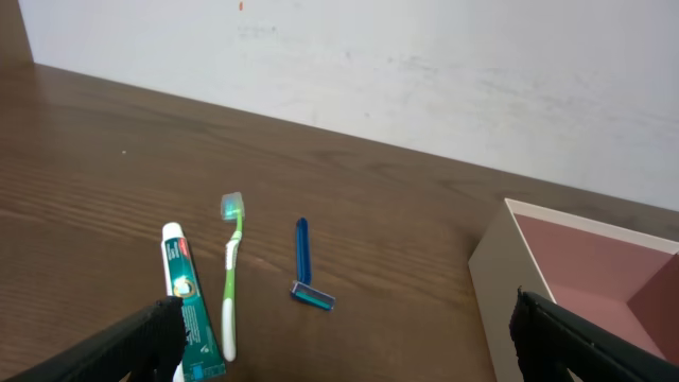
Input: Tell me how much farther the gripper must advance to line up with the blue razor.
1. 18.9 cm
2. 8.8 cm
Output: 1. 18.9 cm
Input: What's the along-axis gap between the gripper tips and the green toothbrush?
1. 2.9 cm
2. 9.2 cm
3. 5.2 cm
4. 16.1 cm
Output: 4. 16.1 cm
Input: How far must the arm move sideways so the gripper is aligned with the green toothbrush?
1. left 9.6 cm
2. right 9.6 cm
Output: 1. left 9.6 cm
